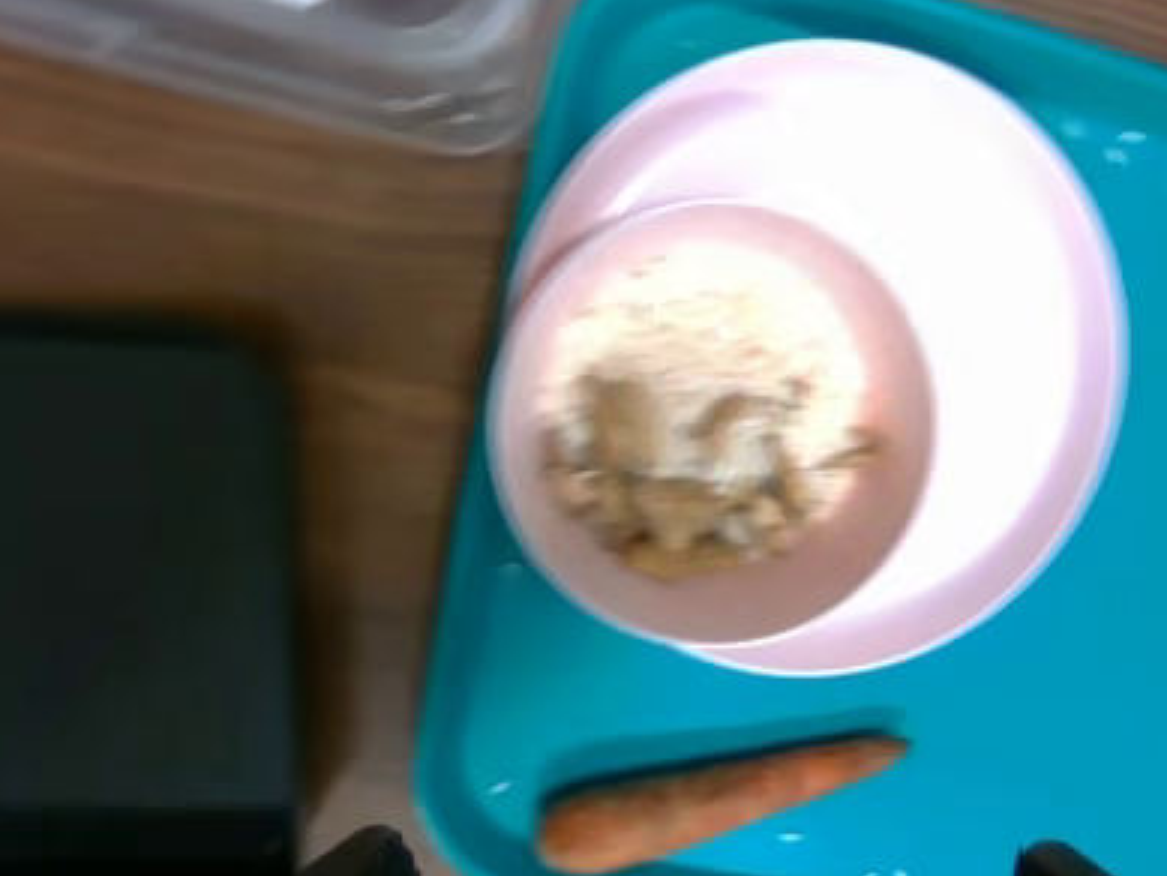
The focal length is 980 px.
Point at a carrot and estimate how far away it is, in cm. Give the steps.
Position in the image: (616, 826)
Edge pixels: (537, 845), (903, 753)
Span in the image = √((903 - 537)² + (845 - 753)²) = 377 px
Actual span ≈ 12.6 cm
Depth = focal length × actual span / span in the image = 980 × 12.6 / 377 = 32.8 cm
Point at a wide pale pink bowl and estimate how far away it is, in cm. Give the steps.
Position in the image: (751, 604)
Edge pixels: (711, 202), (711, 643)
Span in the image = 643 - 202 = 441 px
Actual span ≈ 12.1 cm
Depth = focal length × actual span / span in the image = 980 × 12.1 / 441 = 26.9 cm
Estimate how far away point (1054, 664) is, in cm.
34.4
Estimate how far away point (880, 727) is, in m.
0.34
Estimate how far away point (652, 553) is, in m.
0.29
